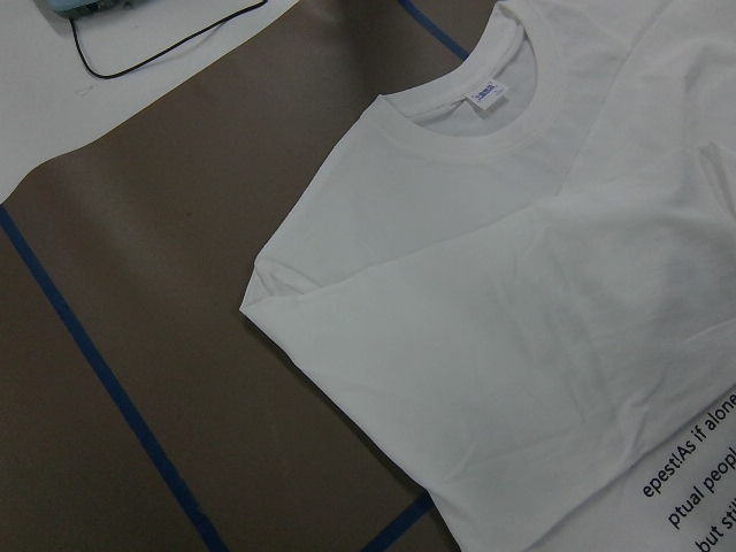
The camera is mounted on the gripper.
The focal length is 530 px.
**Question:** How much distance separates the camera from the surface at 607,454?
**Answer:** about 35.0 cm

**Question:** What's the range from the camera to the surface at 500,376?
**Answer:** about 37.4 cm

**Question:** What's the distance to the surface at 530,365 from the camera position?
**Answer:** about 37.4 cm

